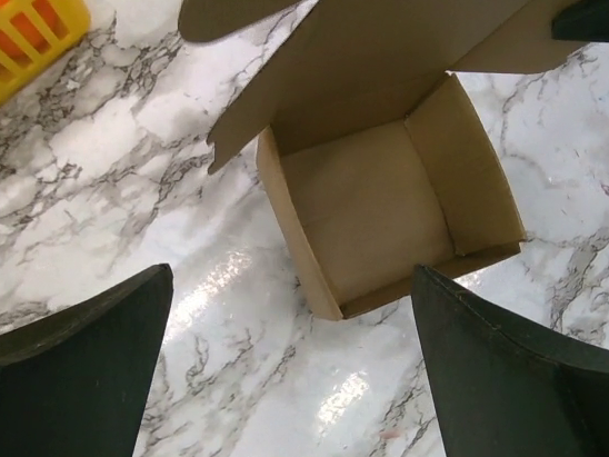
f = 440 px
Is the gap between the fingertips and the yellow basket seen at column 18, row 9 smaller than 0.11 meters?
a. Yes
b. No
b.
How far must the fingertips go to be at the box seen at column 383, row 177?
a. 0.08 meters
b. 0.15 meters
b.
